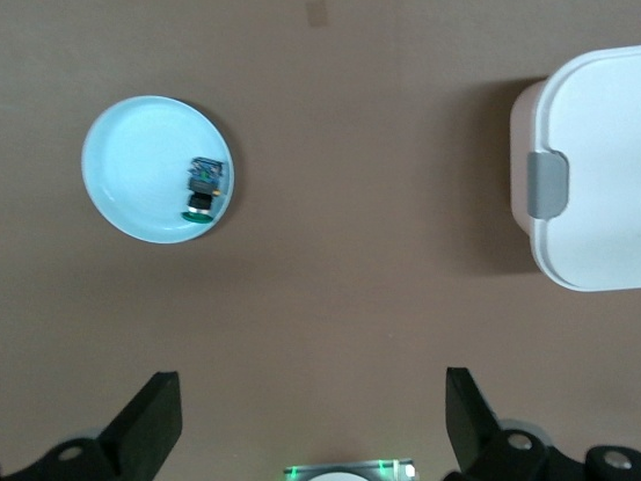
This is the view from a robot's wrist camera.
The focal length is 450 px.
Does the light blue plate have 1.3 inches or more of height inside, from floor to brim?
no

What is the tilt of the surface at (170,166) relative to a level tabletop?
approximately 1 deg

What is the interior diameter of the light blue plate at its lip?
approximately 6.9 inches

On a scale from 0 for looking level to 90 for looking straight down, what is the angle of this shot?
approximately 73 deg

